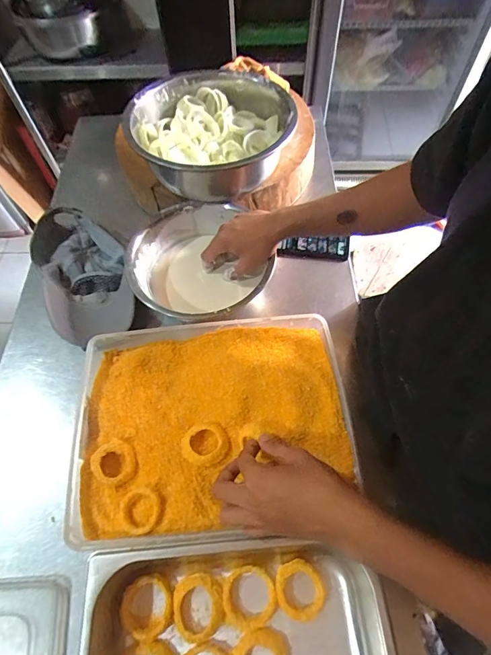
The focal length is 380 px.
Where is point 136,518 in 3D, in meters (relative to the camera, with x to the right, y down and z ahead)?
(-0.134, 0.234, 0.467)

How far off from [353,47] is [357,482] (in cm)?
148.7

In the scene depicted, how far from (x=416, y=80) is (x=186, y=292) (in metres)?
1.369

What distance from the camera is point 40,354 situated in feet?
2.072

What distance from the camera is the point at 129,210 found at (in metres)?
0.717

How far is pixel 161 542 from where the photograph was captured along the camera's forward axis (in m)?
0.439

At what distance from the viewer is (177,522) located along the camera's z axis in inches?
18.14

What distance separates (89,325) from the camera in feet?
2.089

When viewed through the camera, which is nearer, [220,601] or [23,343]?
[220,601]

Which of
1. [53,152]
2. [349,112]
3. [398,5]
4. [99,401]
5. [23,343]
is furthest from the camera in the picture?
[349,112]

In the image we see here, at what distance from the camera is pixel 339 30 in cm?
124.0

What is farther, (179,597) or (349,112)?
(349,112)

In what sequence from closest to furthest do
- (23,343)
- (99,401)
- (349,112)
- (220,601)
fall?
(220,601), (99,401), (23,343), (349,112)

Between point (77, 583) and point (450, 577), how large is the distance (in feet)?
1.382

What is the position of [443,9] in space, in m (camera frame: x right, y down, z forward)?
(0.669, -1.074, 1.288)

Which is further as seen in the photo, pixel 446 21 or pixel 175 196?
pixel 446 21

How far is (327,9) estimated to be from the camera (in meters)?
1.186

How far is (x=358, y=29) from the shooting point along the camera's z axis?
1300 millimetres

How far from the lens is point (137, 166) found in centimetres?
72.7

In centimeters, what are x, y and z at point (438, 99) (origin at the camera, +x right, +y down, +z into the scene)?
(71.9, -84.9, 142.2)

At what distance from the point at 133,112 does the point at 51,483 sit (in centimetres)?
59.9

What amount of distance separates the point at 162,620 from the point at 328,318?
474mm

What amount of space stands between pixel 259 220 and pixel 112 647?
0.576 metres
